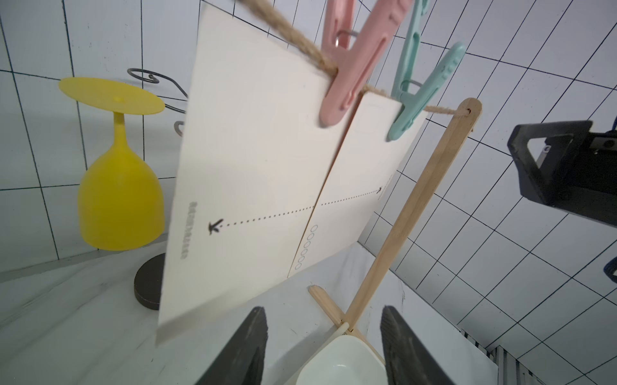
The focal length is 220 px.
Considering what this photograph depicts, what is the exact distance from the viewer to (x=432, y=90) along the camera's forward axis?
0.415ft

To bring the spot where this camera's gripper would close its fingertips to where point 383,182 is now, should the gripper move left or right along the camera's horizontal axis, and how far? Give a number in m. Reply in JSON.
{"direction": "right", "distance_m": 0.061}

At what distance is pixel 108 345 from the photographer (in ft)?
1.03

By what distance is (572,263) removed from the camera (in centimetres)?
46.7

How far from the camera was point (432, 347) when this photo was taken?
19.91 inches

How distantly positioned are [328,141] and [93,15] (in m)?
0.41

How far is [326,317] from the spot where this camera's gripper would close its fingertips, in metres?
0.43

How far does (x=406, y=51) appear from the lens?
0.443ft

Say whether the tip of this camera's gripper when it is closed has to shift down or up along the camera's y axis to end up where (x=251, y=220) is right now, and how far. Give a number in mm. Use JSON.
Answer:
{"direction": "up", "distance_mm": 37}

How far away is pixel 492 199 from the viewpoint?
1.772 feet

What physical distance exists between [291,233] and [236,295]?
5.1cm

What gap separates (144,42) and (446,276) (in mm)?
841

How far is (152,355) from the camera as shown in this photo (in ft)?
1.06

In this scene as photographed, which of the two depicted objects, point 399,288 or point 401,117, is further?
point 399,288

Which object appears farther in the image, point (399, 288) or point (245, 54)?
point (399, 288)

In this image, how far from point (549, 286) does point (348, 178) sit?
0.65 metres

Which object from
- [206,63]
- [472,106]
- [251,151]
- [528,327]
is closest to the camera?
[206,63]

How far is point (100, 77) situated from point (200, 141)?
0.41 metres

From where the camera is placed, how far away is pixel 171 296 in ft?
0.32

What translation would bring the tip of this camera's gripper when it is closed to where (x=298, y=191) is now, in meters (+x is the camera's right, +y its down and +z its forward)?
(-0.012, -0.051, 0.030)

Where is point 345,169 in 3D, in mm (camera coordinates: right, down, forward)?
(18, -15, 146)

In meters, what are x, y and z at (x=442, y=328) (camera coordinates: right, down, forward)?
(0.320, 0.329, 0.562)

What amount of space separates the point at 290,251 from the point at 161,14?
41.6 centimetres

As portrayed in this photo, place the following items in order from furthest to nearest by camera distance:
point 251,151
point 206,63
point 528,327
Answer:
point 528,327 → point 251,151 → point 206,63

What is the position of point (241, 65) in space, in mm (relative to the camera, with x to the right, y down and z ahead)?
(-24, -37, 67)

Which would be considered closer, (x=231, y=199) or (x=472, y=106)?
(x=231, y=199)

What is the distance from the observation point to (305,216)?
0.483 ft
